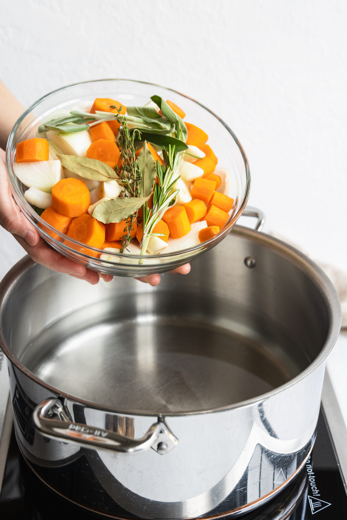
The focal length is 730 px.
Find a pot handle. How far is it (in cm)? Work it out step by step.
Location: (98, 434)
Edges: (33, 419), (174, 446)
Size in the image = sqrt((174 - 33)^2 + (446 - 419)^2) = 144 px
Actual size: about 11.4 cm
Depth = focal length * actual size / size in the image = 730 * 11.4 / 144 = 57.8 cm
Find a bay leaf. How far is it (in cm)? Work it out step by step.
Location: (88, 167)
Edges: (56, 154), (117, 177)
Size in the image = sqrt((117 - 56)^2 + (177 - 154)^2) = 65 px
Actual size: about 6.1 cm
Depth = focal length * actual size / size in the image = 730 * 6.1 / 65 = 68.5 cm
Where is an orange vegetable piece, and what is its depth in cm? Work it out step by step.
Location: (71, 197)
Edges: (56, 182), (86, 212)
Size in the image = sqrt((86 - 56)^2 + (212 - 182)^2) = 42 px
Actual size: about 4.0 cm
Depth = focal length * actual size / size in the image = 730 * 4.0 / 42 = 69.5 cm
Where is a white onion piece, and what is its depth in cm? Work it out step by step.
Location: (39, 173)
Edges: (14, 173), (63, 175)
Size in the image = sqrt((63 - 14)^2 + (175 - 173)^2) = 49 px
Actual size: about 4.7 cm
Depth = focal length * actual size / size in the image = 730 * 4.7 / 49 = 70.0 cm
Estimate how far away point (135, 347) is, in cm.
90.0
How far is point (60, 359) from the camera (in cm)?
87.8
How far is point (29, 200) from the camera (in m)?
0.705
